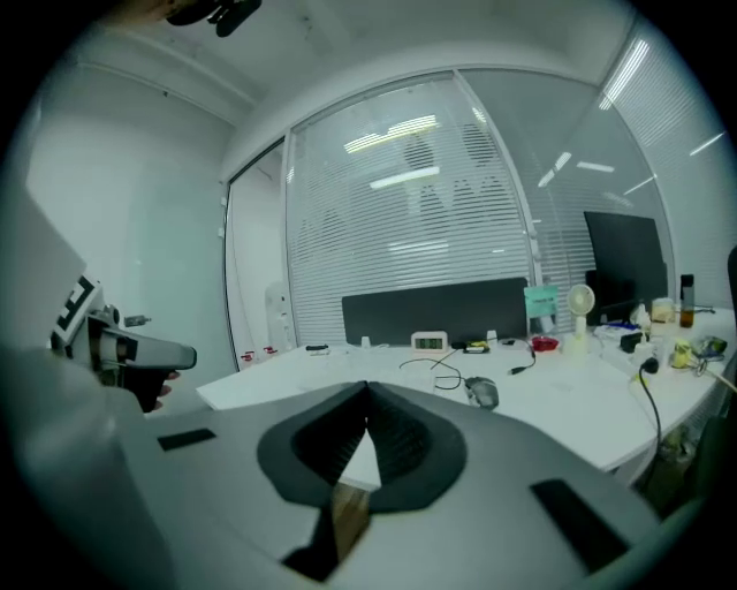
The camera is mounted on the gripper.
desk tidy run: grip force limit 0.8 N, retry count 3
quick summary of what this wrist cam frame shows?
A fisheye view past a gripper toward a white office desk with a monitor, a small fan, a digital clock and assorted small items, with glass partitions and blinds behind it.
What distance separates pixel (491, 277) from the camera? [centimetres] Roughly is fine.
63
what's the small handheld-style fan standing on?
The small fan is standing on the white desk.
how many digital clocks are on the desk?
Just one
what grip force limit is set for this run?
0.8 N
